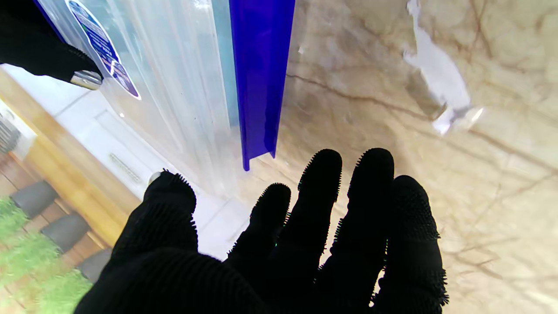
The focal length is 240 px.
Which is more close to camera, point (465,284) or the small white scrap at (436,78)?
The small white scrap at (436,78).
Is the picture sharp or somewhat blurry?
Somewhat blurry
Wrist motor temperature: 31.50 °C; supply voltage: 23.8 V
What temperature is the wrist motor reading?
The wrist motor temperature is 31.50 °C.
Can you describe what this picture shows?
Black-gloved fingers reach over a tan, marble-patterned surface beside a clear plastic item with a blue edge, with a torn whitish scrap nearby and green plants in the background.
